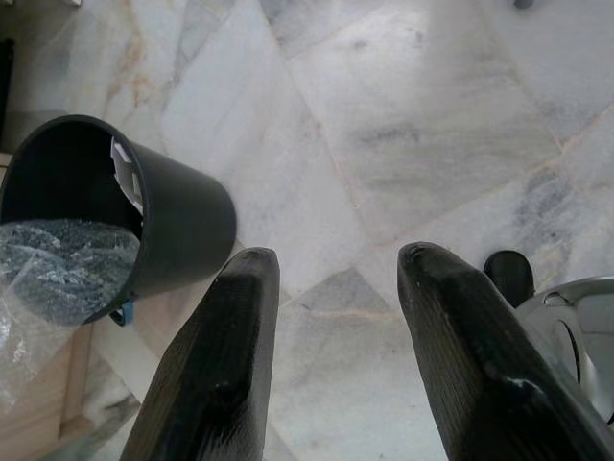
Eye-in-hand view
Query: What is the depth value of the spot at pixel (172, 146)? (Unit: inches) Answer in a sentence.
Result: In this image, the depth of the spot at pixel (172, 146) is roughly 32.0 inches.
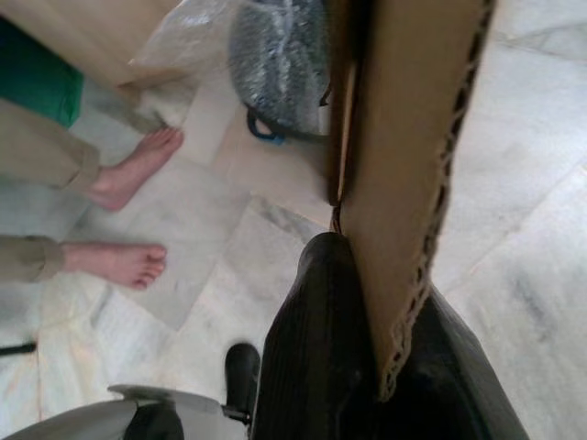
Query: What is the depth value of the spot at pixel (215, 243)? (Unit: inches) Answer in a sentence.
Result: In this image, the depth of the spot at pixel (215, 243) is roughly 29.1 inches.
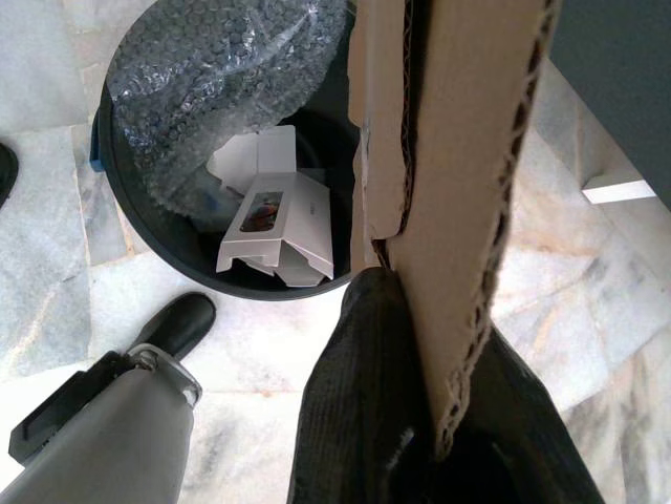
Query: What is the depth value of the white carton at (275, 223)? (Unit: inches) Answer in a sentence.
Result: In this image, the depth of the white carton at (275, 223) is roughly 17.2 inches.
